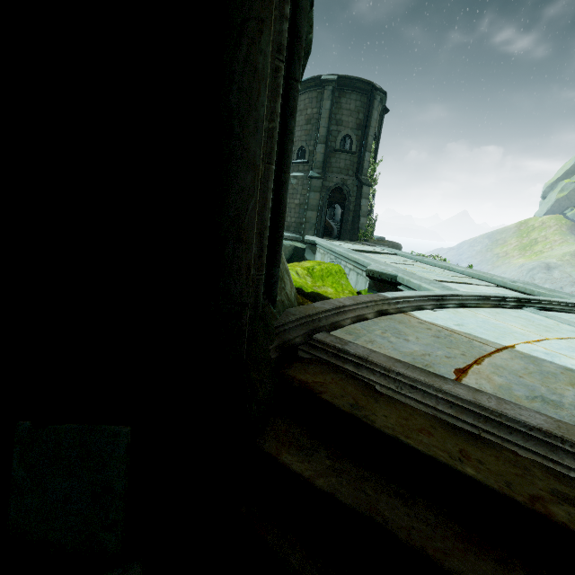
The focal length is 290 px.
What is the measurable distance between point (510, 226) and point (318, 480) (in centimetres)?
7729

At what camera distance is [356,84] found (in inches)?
695

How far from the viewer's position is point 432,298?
480 centimetres

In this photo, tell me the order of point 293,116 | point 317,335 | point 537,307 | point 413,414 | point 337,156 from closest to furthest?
point 413,414 → point 293,116 → point 317,335 → point 537,307 → point 337,156

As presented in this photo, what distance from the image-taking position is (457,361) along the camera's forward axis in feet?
9.20

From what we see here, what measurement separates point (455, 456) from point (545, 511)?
422 millimetres

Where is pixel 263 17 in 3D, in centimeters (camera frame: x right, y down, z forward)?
(-13, -146, 156)

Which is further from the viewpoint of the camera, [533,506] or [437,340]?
[437,340]

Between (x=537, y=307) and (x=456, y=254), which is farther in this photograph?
(x=456, y=254)

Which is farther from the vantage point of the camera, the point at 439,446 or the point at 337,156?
the point at 337,156

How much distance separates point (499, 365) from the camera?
2.83 metres

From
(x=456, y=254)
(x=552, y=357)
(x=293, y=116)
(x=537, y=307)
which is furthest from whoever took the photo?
(x=456, y=254)

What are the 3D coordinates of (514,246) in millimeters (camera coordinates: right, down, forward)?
(43941, -7918, 55688)

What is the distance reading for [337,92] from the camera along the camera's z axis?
18.0 m

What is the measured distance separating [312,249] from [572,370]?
1388 cm

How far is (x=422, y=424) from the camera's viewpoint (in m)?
2.01

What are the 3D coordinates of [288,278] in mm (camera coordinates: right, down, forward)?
(18, -124, 3768)

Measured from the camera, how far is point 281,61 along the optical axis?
203 cm

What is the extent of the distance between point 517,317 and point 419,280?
1933mm

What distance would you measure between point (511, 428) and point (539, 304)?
4944mm

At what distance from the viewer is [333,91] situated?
17.6 metres

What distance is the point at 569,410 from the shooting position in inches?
85.8

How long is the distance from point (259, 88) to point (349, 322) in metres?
2.55
